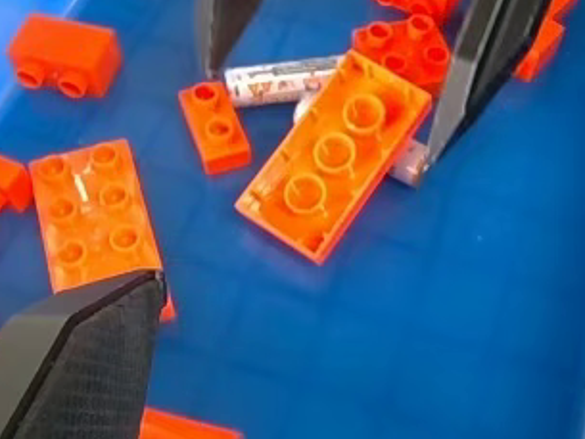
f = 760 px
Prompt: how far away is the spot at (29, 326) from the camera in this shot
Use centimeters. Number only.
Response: 7.7

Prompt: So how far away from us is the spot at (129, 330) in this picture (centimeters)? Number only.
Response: 9.0

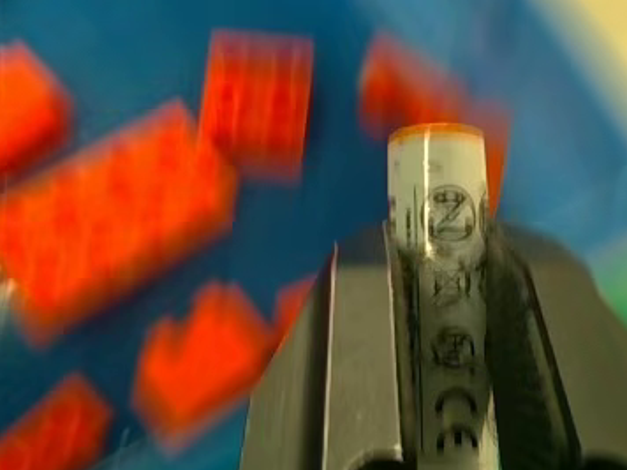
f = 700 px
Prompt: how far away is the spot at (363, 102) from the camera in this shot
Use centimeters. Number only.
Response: 19.8

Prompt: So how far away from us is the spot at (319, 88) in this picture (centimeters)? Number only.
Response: 20.0

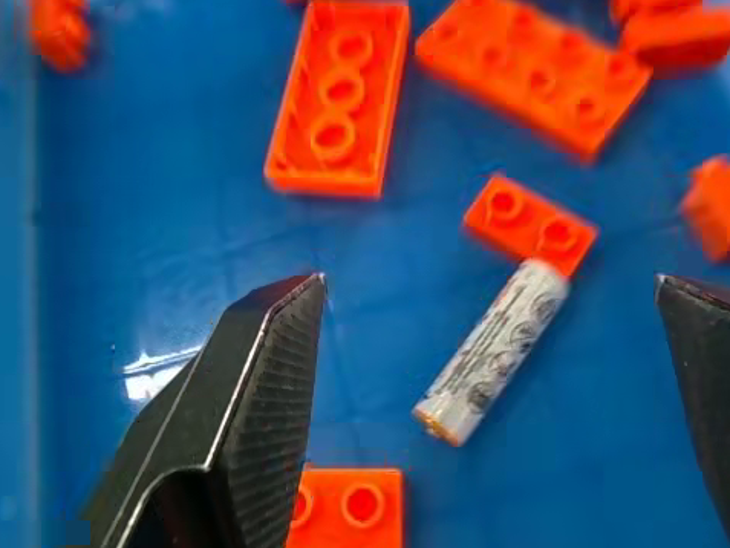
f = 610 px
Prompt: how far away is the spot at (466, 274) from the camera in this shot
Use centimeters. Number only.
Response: 16.7

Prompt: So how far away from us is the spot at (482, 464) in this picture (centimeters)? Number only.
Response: 15.0

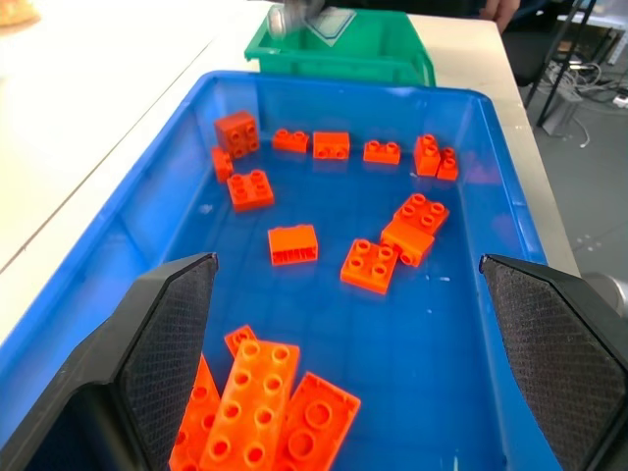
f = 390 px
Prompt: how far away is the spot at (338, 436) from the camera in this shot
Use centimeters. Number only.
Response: 17.0

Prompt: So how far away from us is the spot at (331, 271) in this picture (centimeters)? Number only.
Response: 24.5

